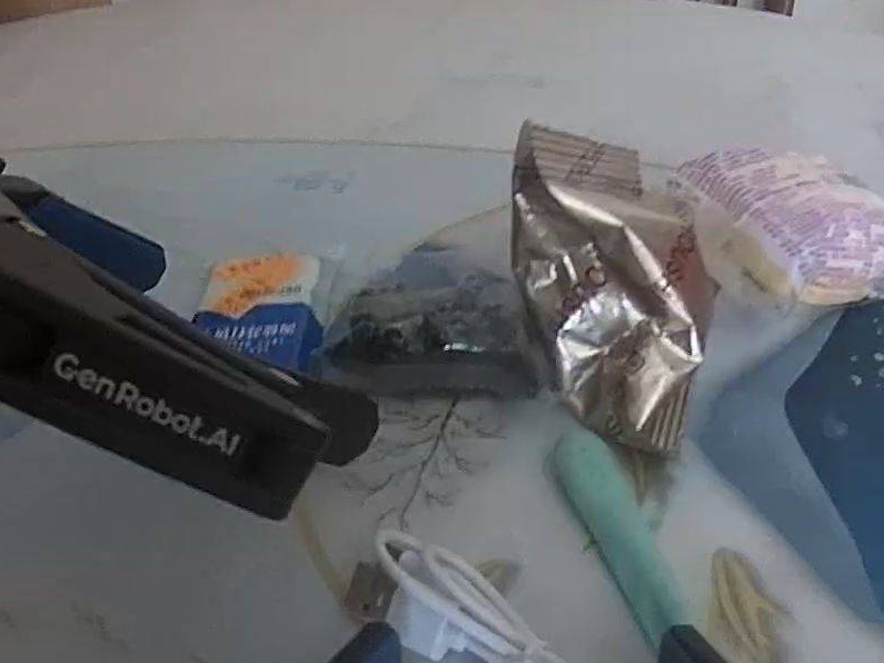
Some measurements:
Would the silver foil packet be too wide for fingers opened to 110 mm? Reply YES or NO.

NO

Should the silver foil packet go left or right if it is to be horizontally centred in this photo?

left

